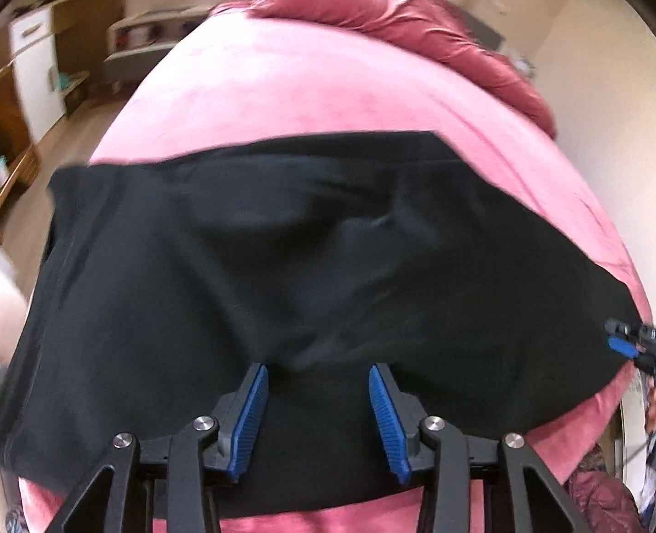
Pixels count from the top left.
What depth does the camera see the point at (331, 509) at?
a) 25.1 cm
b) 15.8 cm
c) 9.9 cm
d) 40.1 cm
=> c
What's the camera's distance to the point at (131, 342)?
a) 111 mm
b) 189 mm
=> a
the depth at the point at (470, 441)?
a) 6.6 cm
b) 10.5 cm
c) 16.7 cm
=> a
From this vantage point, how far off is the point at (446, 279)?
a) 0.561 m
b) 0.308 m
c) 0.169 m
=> c
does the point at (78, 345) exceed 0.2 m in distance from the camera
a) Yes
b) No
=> b
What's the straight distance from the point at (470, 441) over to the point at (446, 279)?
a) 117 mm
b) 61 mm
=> a
